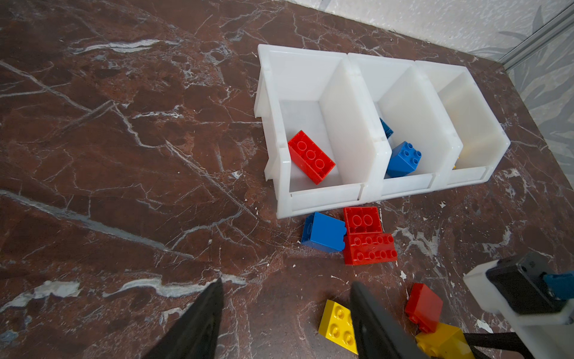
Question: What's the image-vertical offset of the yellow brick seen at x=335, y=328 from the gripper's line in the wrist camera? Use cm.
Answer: Down 12.9 cm.

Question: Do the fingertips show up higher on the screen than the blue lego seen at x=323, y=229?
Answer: No.

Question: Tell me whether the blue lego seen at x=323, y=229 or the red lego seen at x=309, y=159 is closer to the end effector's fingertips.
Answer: The blue lego.

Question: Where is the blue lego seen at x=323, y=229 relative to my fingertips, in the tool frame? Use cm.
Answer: Right 4.4 cm; down 6.2 cm; forward 11.6 cm.

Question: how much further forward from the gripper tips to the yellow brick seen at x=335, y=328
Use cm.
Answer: 5.6 cm.

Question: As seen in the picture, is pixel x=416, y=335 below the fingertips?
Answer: Yes.

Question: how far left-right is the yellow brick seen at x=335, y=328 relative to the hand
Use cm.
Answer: Right 5.1 cm.

